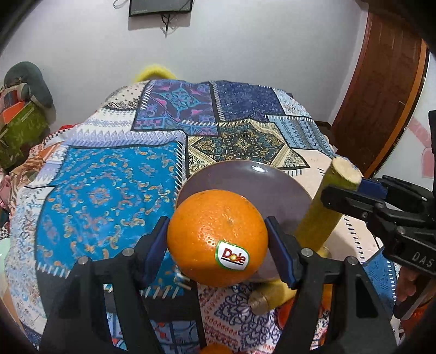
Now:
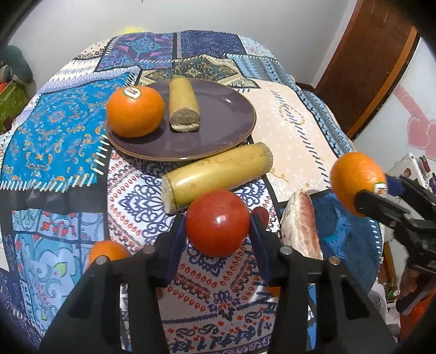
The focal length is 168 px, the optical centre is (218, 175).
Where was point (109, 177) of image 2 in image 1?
[200, 293]
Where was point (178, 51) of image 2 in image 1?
[220, 111]
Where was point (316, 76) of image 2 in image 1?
[332, 114]
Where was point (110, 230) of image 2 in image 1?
[206, 333]
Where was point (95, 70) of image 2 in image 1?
[133, 128]
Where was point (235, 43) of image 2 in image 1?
[273, 101]
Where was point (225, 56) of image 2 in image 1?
[267, 119]
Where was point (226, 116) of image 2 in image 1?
[293, 216]
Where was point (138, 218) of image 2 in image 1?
[231, 322]
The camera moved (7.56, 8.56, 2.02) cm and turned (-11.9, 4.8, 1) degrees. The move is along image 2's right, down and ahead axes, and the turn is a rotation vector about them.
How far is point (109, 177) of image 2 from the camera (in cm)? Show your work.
Match in image 1: (200, 293)
Lens distortion: too large to triangulate
Depth ≈ 13.9 cm
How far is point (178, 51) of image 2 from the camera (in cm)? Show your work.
Match in image 1: (220, 111)
Lens distortion: too large to triangulate
Depth ≈ 36.1 cm
